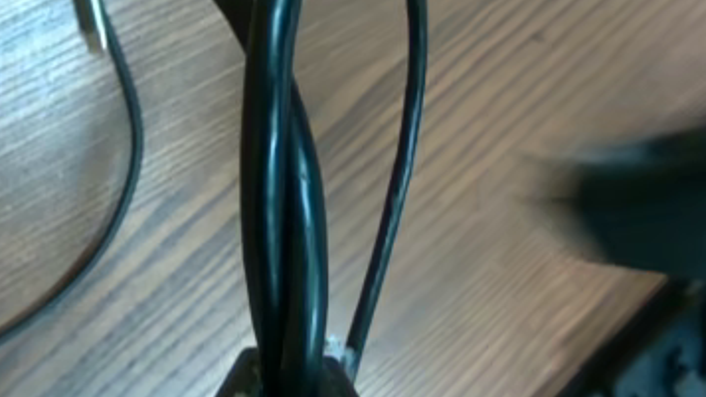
| depth at the point at (188, 105) | 26.4 centimetres |
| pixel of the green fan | Not visible |
| the point at (258, 216) camera depth | 7.6 centimetres |
